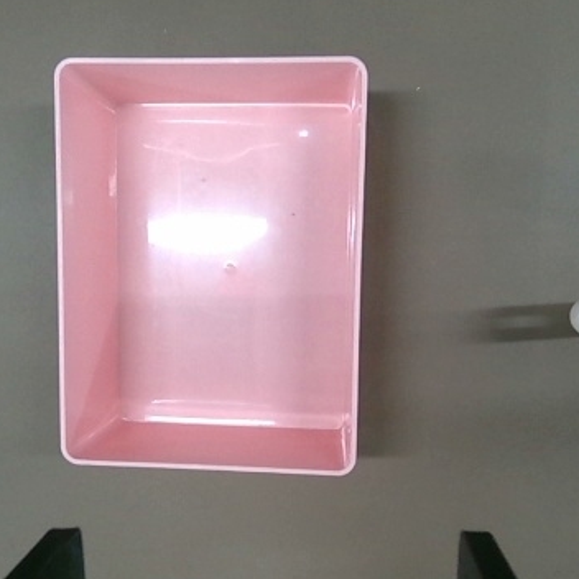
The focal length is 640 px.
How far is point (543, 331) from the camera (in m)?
0.58
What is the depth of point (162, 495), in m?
0.62
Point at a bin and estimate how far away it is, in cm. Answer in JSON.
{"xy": [86, 255], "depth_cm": 55.3}
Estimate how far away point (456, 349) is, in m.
0.59
